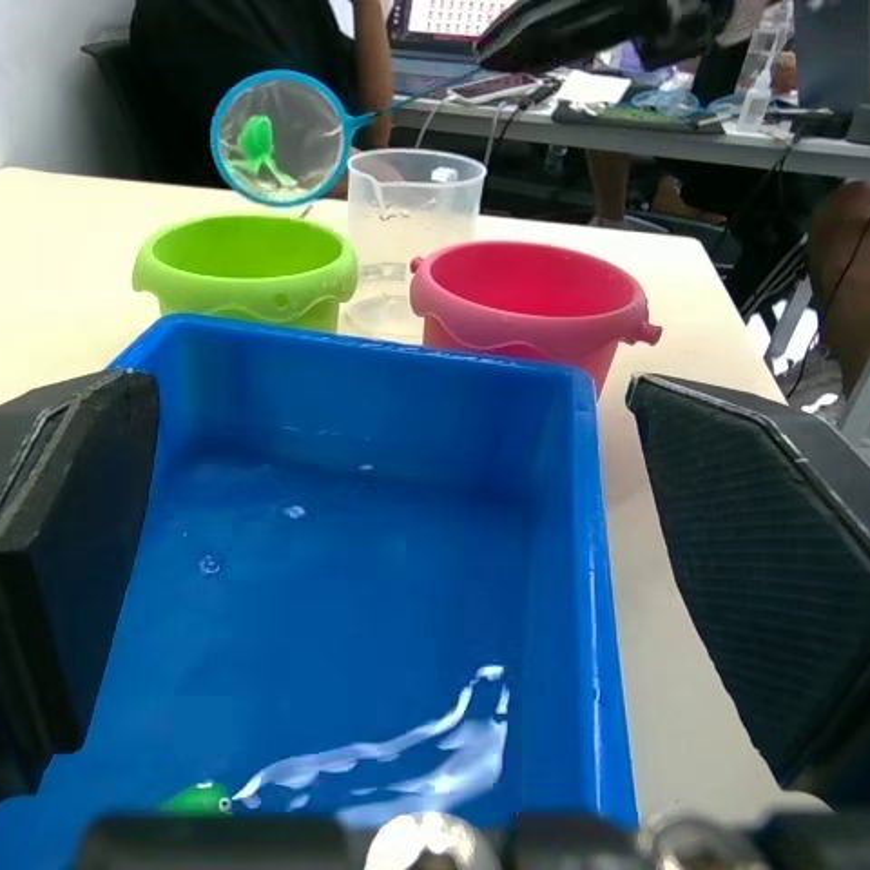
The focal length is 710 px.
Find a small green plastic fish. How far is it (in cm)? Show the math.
Position in the image: (205, 798)
Edges: (171, 798), (229, 798)
Size in pixels = 229 - 171 = 58 px
Physical size: about 1.6 cm
Distance = focal length * physical size / size in pixels = 710 * 1.6 / 58 = 19.6 cm
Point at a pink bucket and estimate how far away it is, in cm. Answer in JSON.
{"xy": [522, 299], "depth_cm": 39.9}
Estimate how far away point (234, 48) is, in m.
0.903
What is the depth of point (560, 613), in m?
0.203
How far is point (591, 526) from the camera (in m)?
0.209
